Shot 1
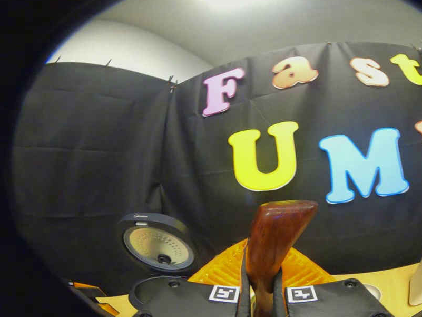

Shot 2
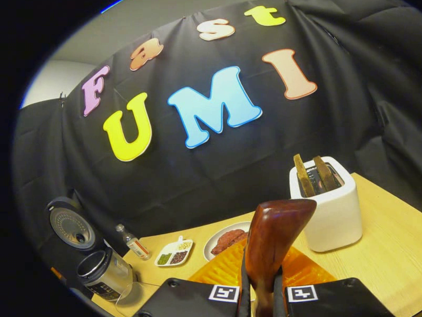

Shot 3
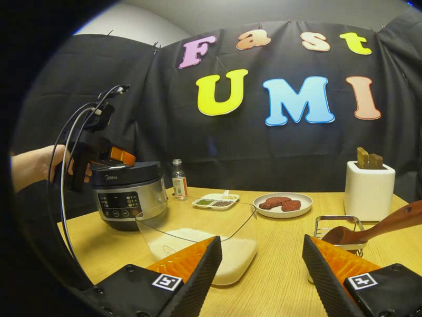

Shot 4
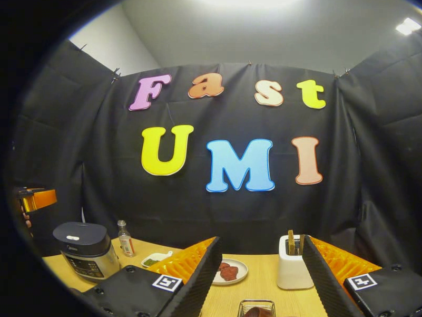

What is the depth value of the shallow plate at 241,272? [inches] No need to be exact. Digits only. 19
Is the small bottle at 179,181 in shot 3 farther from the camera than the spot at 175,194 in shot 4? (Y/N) N
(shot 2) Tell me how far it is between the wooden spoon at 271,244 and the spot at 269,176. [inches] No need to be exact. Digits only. 25
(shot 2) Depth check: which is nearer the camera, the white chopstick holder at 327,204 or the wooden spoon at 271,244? wooden spoon
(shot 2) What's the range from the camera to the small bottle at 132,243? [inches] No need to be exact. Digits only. 22
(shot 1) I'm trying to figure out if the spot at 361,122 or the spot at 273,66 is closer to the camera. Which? spot at 361,122
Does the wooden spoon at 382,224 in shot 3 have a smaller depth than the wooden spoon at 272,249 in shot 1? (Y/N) N
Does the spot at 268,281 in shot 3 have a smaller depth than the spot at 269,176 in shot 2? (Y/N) Y
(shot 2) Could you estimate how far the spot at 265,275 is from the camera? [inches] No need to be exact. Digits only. 3
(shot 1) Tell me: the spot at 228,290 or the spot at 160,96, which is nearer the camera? spot at 228,290
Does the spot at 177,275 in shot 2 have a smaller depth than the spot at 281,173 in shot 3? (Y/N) Y
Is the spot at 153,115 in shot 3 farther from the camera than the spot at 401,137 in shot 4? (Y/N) Y
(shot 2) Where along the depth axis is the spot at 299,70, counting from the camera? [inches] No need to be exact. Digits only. 23
